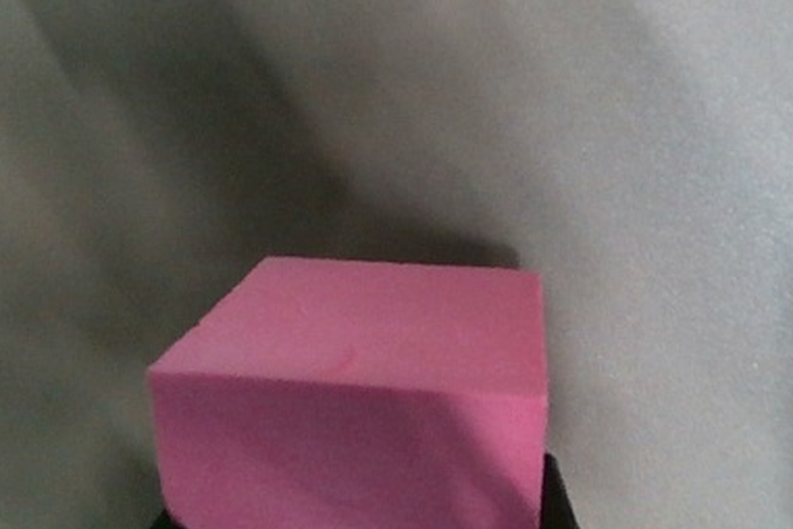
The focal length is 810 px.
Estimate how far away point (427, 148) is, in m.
0.182
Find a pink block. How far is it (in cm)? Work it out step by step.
Pixel: (352, 407)
Edges: (161, 475), (540, 475)
Size in pixels = 540 − 161 = 379 px
Physical size ≈ 5.6 cm
Distance = focal length × physical size / size in pixels = 810 × 5.6 / 379 = 12.0 cm
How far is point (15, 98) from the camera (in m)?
0.199
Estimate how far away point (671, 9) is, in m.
0.171
